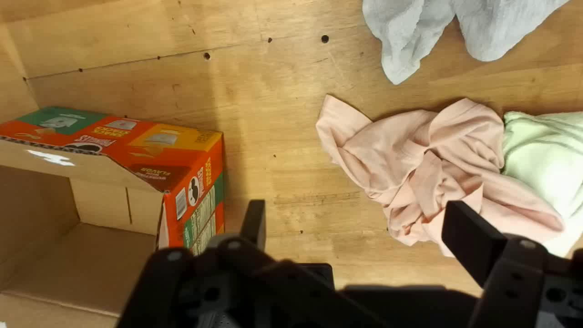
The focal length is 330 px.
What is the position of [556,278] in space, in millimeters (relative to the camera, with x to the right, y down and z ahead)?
(87, 37, 110)

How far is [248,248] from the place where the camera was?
0.371 ft

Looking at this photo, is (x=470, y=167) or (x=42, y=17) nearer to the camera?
(x=470, y=167)

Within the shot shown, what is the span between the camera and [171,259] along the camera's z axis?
0.104 metres

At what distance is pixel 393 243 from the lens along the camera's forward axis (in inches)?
21.24

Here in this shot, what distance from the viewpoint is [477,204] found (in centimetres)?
39.3

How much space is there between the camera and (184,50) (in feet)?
1.465

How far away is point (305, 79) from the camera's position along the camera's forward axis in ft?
1.440

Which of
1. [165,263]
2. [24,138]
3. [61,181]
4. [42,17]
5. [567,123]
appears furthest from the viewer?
[61,181]

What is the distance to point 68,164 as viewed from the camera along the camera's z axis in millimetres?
289

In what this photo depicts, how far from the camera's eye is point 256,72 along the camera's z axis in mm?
445

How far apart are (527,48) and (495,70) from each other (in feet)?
0.122

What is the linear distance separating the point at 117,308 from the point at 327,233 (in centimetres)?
32.6

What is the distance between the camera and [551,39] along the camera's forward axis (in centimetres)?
37.4

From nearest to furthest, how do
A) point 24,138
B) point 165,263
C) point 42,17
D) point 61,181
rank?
point 165,263, point 24,138, point 42,17, point 61,181

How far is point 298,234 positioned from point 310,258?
56 mm

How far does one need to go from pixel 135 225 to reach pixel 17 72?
29.8cm

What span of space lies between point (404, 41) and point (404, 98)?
0.255 feet

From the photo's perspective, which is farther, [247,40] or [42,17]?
[42,17]

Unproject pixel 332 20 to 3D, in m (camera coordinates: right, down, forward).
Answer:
(0.048, -0.175, 0.401)

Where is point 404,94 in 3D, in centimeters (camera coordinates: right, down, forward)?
(14.3, -9.1, 42.8)

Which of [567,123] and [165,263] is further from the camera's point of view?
[567,123]

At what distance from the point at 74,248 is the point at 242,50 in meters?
0.434
